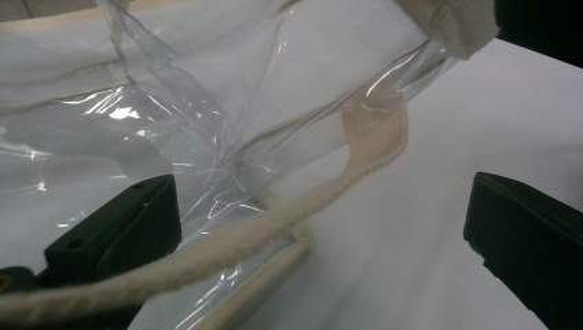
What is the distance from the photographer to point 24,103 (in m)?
0.234

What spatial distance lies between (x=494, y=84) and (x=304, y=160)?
0.285 m

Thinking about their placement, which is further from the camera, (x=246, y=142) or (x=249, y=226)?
(x=246, y=142)

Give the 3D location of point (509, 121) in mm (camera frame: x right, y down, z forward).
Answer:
(224, -45, 304)

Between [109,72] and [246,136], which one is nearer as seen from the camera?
[246,136]

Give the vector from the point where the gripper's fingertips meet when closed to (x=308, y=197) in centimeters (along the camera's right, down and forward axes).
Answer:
(0.2, 1.4, 8.5)

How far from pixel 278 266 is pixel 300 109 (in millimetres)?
159

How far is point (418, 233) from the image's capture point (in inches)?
7.66

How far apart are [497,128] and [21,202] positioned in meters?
0.386

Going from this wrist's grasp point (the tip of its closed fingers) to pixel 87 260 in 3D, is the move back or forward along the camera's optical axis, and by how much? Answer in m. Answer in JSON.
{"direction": "back", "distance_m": 0.059}

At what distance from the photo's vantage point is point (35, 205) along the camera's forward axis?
17.3 cm

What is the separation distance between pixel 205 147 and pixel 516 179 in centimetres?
25.1

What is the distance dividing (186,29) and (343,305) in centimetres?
35.8

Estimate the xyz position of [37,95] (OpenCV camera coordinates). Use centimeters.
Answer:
(-20.9, -5.7, 24.4)

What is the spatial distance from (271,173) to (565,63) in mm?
488

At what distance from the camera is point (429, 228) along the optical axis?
19.8cm

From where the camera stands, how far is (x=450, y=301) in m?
0.165

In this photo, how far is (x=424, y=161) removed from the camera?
246 mm

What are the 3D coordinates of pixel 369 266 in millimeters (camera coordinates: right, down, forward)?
(45, 59, 174)

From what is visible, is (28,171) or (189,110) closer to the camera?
(28,171)

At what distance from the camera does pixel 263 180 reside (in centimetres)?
21.0

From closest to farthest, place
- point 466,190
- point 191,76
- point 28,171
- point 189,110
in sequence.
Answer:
point 28,171 < point 466,190 < point 189,110 < point 191,76

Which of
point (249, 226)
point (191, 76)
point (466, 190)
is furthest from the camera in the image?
point (191, 76)

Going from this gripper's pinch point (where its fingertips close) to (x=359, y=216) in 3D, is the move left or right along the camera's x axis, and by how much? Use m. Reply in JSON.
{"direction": "right", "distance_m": 0.035}

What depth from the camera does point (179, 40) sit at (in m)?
0.346

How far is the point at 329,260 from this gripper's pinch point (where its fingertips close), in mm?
77

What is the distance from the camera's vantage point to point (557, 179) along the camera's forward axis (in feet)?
0.817
